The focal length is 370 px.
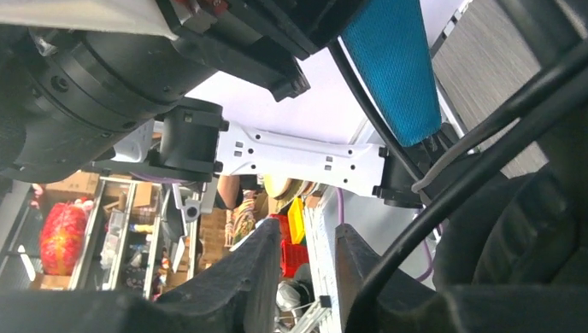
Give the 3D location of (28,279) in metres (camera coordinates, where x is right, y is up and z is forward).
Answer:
(-2.423, -1.038, 3.428)

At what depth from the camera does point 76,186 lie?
12.850 feet

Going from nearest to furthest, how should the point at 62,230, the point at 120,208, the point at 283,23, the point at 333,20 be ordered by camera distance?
the point at 283,23 < the point at 333,20 < the point at 62,230 < the point at 120,208

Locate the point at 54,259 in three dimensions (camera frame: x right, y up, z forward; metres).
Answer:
(-2.155, -0.838, 3.378)

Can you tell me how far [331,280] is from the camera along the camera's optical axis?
85.8 centimetres

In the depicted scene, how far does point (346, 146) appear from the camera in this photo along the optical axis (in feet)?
1.463

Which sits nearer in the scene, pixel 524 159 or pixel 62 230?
pixel 524 159

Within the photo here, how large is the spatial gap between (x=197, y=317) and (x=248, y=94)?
28.03 inches

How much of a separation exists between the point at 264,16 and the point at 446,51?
22.08 inches

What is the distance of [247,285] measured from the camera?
0.271 feet

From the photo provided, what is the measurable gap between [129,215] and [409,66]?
4168mm

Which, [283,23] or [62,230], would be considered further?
[62,230]

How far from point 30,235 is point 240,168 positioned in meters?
4.114

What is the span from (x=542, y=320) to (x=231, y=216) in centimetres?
404.8

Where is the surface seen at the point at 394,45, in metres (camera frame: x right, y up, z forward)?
(0.050, 0.060, 0.183)

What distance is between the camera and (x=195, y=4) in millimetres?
94

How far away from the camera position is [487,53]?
0.510 metres

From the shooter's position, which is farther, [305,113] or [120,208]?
[120,208]

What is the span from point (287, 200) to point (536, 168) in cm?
63.6

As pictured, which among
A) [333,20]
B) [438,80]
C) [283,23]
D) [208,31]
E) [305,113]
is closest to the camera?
[208,31]

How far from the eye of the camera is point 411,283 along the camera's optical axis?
0.081 m

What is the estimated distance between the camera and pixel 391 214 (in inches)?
26.33

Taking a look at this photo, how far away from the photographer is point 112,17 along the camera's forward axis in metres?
0.084
